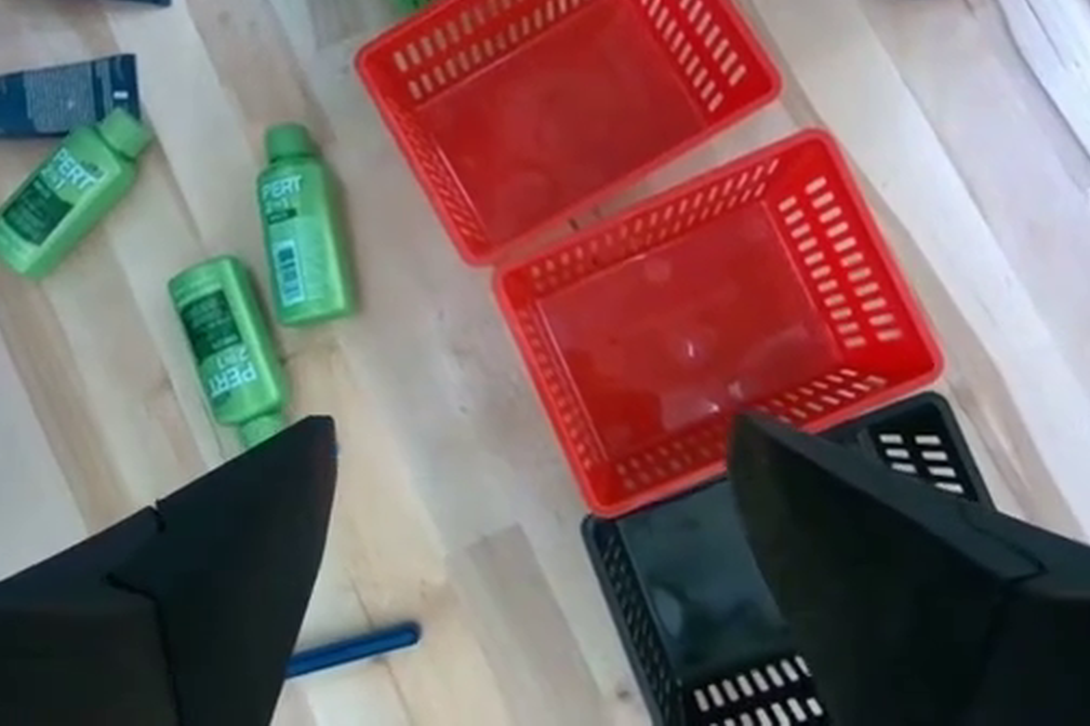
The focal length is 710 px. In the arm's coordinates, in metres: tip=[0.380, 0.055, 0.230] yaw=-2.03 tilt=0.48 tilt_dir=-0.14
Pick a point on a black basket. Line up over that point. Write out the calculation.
Black basket: pixel (723, 575)
Going straight down, the gripper lands at: (578, 420)
Gap right in the image ≈ 0.065 m
Gap up in the image ≈ -0.074 m
Image right, in the arm's axes = (cos(yaw), sin(yaw)) = (cos(-2.03), sin(-2.03)) = (-0.443, -0.896)
Image up, in the arm's axes = (-sin(yaw), cos(yaw)) = (0.896, -0.443)
Move = gap right × image right + gap up × image up = 0.065 × (-0.443, -0.896) + (-0.074) × (0.896, -0.443) = (-0.095, -0.025) m
Goal = tip + move = (0.380, 0.055) + (-0.095, -0.025) = (0.285, 0.030) m
Length of the move = √((-0.095)² + (-0.025)²) = 0.098 m
Lined up to begin with (within 0.02 m)? 0.098 ≥ 0.02, so no
